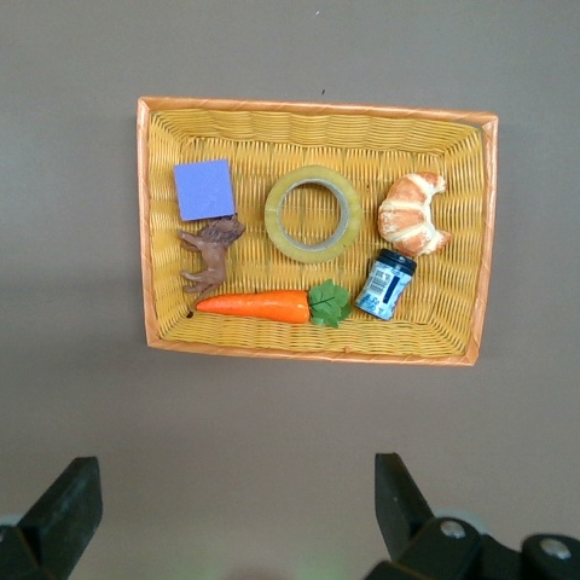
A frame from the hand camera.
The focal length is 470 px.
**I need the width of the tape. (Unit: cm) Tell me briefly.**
The tape: about 11.2 cm.

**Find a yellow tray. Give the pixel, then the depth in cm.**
(315, 108), 49.9 cm

